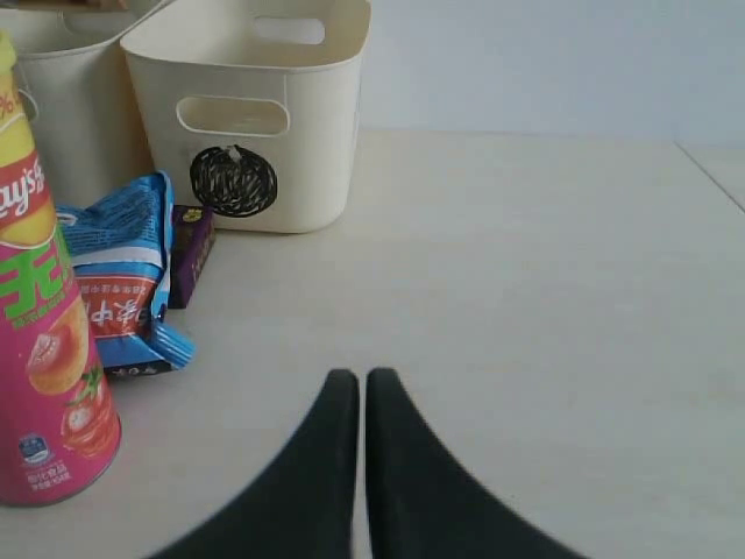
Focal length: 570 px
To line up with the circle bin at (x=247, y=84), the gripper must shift left.
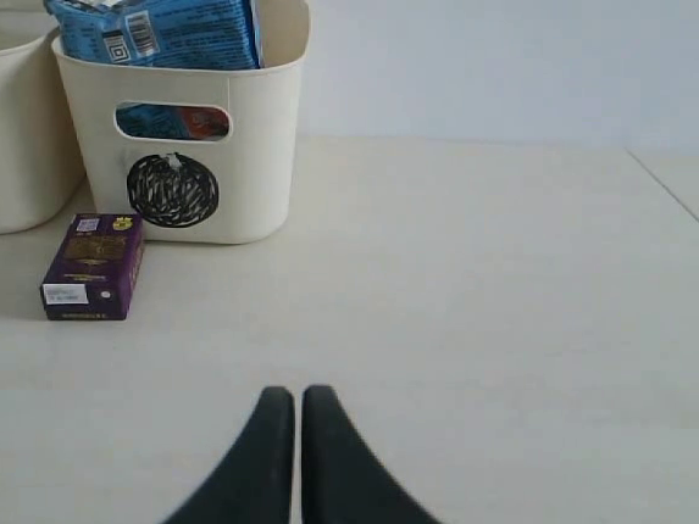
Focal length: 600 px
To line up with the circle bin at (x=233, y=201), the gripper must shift left.
